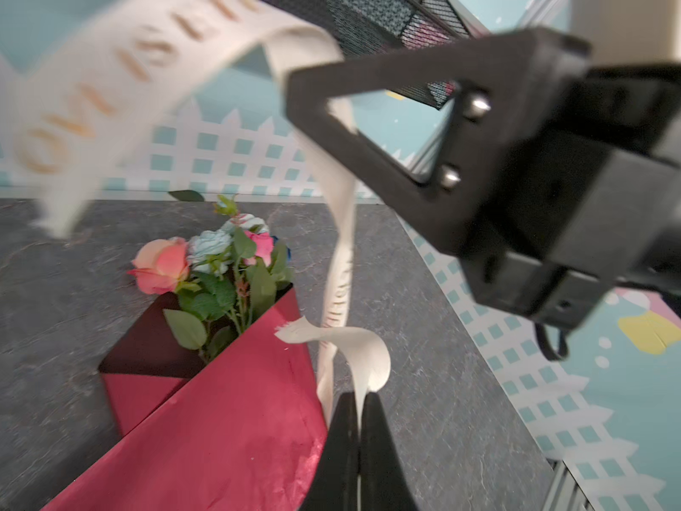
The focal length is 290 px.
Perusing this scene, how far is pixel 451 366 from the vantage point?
0.608m

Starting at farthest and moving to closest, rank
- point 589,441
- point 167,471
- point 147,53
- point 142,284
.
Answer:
point 589,441 → point 142,284 → point 167,471 → point 147,53

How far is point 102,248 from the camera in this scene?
408mm

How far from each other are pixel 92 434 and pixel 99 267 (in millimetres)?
187

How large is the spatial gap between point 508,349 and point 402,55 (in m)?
0.758

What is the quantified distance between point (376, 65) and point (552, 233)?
0.069 m

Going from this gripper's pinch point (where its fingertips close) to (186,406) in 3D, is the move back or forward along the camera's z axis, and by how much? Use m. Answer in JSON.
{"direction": "forward", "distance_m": 0.223}

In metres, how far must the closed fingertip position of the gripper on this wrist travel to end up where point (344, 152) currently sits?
0.084

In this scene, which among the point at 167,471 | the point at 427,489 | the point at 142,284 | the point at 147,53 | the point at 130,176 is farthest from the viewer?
the point at 130,176

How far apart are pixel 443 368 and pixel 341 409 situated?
58.2 centimetres

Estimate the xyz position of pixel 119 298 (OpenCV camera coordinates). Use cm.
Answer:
(-28.0, 5.1, 38.5)

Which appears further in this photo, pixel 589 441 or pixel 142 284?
pixel 589 441

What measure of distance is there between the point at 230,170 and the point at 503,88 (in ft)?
1.818

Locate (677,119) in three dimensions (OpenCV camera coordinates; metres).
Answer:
(0.065, -0.025, 0.050)

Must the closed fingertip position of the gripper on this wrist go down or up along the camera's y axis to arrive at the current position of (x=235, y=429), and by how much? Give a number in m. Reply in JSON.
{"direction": "down", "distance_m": 0.129}

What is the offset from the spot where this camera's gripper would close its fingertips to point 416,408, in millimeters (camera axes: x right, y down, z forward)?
(131, 205, 413)

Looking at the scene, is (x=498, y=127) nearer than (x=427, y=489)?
Yes

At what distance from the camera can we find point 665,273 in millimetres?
91

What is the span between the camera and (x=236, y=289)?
42.4cm

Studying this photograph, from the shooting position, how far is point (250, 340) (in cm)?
36.8

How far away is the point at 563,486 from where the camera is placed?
0.572 m

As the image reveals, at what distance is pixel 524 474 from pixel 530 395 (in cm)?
16.5

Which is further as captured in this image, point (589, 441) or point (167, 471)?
point (589, 441)

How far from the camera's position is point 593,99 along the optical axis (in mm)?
70

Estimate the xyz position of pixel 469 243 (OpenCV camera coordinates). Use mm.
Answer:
(45, -4, 96)

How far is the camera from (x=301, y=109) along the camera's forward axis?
10.1 cm

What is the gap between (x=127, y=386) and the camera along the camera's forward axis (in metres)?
0.308
